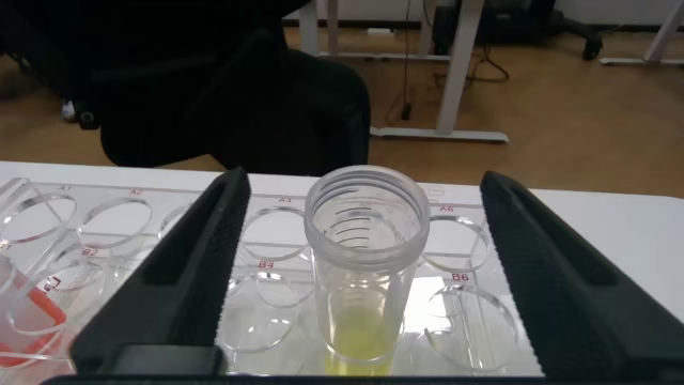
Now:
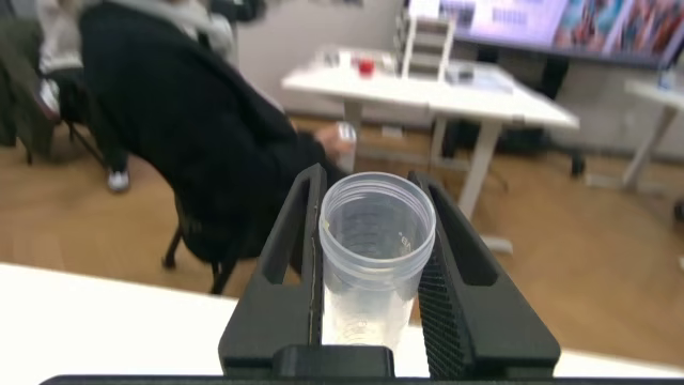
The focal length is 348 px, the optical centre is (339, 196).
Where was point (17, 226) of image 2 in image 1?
out of view
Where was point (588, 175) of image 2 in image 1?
[604, 59]
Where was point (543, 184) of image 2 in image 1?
[550, 72]
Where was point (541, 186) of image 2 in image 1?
[547, 74]
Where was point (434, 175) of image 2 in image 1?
[423, 70]
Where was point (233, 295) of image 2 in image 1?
hidden
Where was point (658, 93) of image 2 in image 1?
out of view
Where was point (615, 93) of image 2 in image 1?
out of view
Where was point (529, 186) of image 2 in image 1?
[533, 75]
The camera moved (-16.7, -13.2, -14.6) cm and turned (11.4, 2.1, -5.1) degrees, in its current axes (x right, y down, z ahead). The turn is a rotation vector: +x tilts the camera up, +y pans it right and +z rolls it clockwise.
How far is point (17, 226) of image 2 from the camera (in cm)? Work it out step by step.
Match in image 1: out of view, so can't triangulate
Depth ≈ 157.0 cm
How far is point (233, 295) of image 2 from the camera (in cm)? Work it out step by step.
Match in image 1: hidden, so can't triangulate
Depth ≈ 133.7 cm
